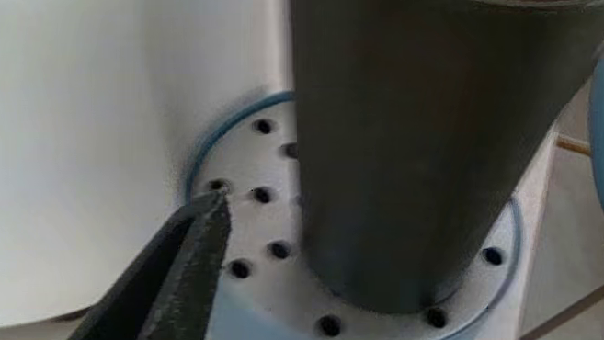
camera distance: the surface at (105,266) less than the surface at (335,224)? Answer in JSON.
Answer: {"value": false}
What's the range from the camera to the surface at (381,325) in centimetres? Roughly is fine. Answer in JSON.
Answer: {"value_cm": 19}
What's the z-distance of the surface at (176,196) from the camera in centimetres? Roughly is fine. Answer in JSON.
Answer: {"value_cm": 21}
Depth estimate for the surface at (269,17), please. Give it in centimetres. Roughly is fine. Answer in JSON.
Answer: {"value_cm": 24}
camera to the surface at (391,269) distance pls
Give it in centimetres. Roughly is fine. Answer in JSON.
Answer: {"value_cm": 17}
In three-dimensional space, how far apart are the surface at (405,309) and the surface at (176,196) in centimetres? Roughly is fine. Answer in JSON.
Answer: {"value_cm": 9}
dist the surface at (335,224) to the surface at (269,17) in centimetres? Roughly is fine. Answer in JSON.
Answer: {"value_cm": 11}
